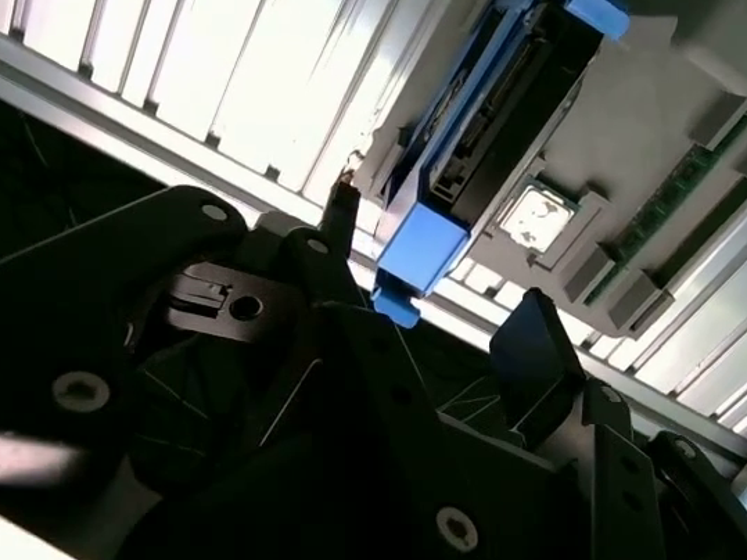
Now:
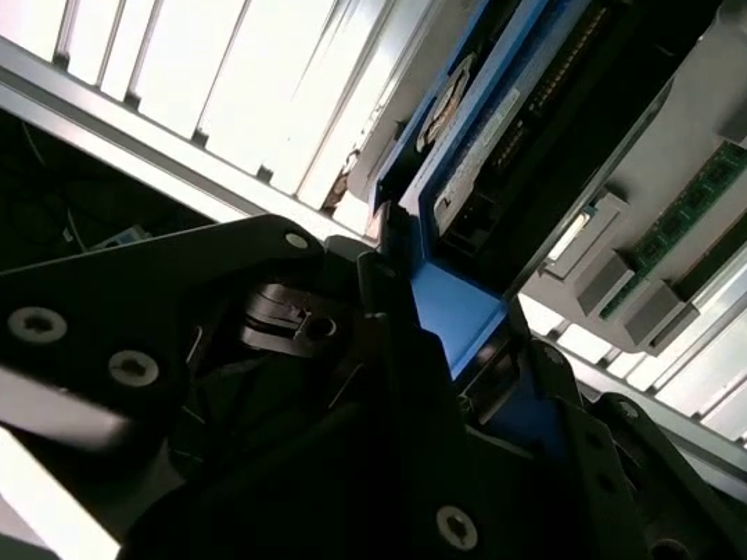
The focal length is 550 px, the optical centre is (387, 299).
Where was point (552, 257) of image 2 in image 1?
[539, 247]
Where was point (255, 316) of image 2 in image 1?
moved
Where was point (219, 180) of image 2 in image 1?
[231, 179]
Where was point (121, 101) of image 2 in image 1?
[140, 107]
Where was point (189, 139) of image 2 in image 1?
[202, 141]
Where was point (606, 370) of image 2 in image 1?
[588, 352]
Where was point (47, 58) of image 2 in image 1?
[73, 69]
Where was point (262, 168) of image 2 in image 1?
[270, 167]
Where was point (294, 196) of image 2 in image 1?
[300, 193]
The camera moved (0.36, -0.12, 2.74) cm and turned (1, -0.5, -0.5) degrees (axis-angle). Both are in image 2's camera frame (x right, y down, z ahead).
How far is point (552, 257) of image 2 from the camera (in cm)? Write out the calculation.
Same point in image 1: (539, 247)
Lens distortion: small
Corrected for the turn = (539, 247) rotated by (-1, 0.5, 0.5) degrees = (544, 258)
Parallax in x = 544 − 552 = -8 px, too small to triangulate
Depth by eye ≈ 29.7 cm
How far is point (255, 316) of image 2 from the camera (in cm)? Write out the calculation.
Same point in image 1: it moved, so can't triangulate
Depth by eye ≈ 10.4 cm
